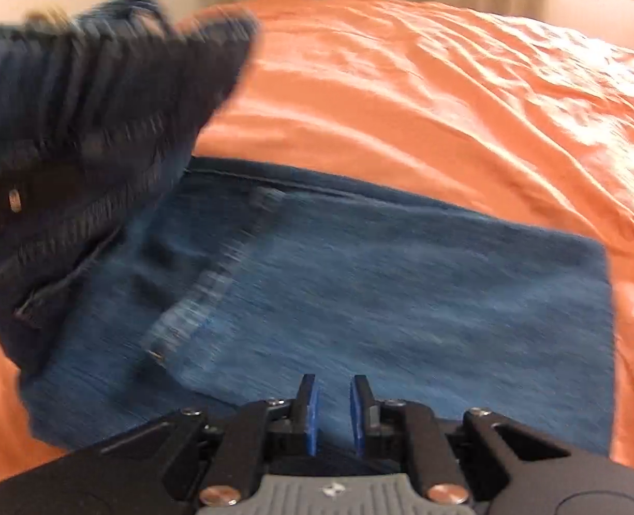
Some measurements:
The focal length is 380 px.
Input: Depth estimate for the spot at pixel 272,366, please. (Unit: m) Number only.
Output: 0.214
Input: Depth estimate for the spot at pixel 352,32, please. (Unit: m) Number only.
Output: 0.588
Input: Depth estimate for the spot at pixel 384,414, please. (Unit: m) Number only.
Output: 0.095
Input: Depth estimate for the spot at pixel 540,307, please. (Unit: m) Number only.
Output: 0.224
